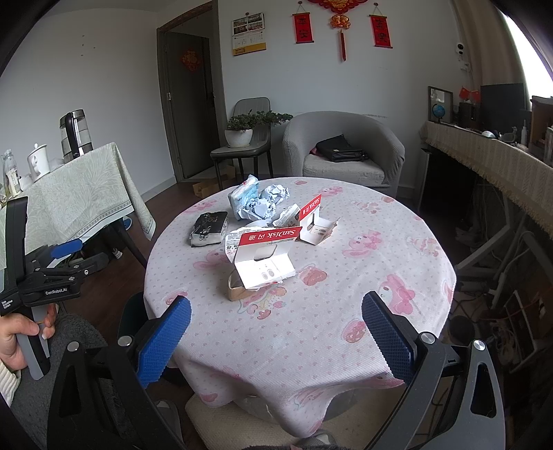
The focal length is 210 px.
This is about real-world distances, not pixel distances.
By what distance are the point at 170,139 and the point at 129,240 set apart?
1.877 metres

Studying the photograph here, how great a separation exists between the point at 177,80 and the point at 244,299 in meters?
2.803

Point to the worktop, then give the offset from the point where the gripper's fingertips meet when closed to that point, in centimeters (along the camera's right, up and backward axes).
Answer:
(397, 248), offset (17.8, 1.4, -14.6)

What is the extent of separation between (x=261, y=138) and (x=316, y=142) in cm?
46.8

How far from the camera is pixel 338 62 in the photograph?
1.205 metres

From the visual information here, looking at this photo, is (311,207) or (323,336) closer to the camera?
(323,336)

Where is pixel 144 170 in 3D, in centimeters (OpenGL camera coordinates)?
(-143.8, 69.0, -193.2)

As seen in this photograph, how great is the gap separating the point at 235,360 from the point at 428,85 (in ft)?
6.425

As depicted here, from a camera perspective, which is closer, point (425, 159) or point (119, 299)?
point (119, 299)

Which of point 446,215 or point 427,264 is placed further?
point 446,215

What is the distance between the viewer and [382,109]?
1.300 m

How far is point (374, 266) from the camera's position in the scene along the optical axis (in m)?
0.252

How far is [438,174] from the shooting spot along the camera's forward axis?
1.155 m

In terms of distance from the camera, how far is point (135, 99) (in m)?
1.521

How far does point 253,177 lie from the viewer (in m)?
0.335

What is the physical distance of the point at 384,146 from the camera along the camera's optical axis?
1060 mm

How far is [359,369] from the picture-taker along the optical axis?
0.146 m

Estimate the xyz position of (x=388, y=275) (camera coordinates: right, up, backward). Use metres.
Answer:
(0.141, -0.052, -0.236)
